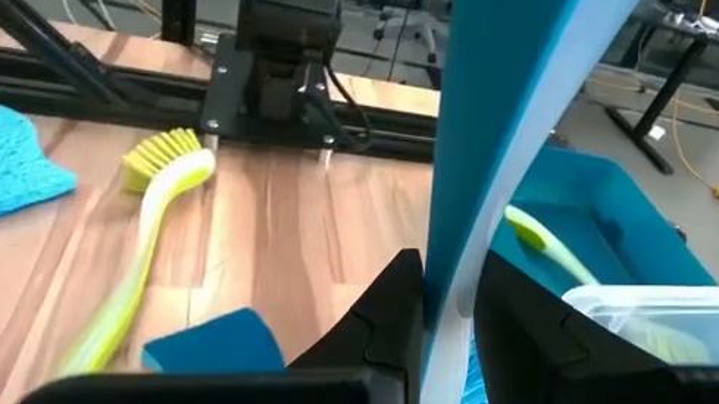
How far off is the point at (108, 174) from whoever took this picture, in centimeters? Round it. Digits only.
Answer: 39
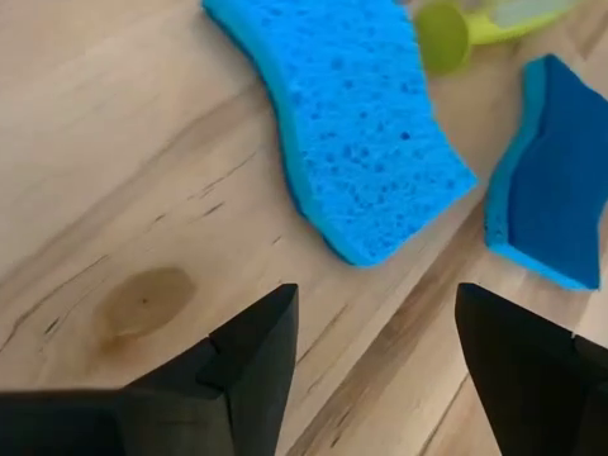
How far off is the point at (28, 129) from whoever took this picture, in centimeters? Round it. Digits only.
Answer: 12
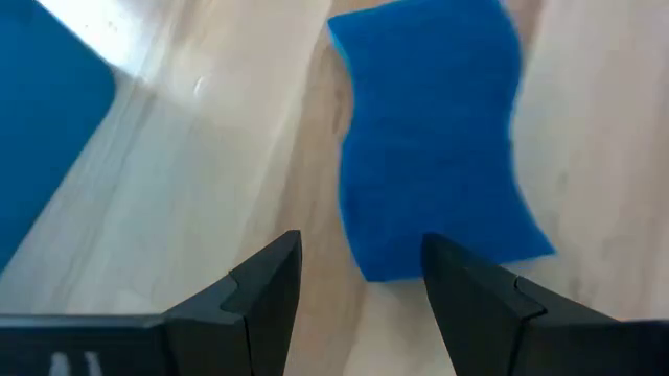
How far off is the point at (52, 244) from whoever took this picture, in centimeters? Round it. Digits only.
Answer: 16
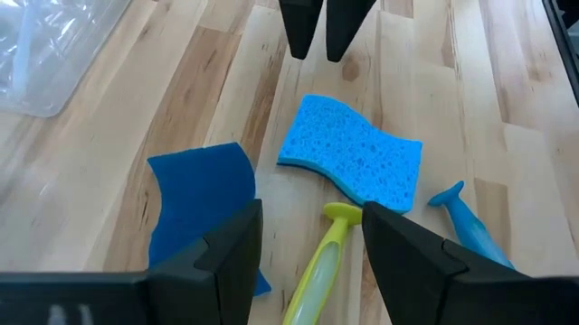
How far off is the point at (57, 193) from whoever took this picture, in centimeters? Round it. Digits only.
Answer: 20
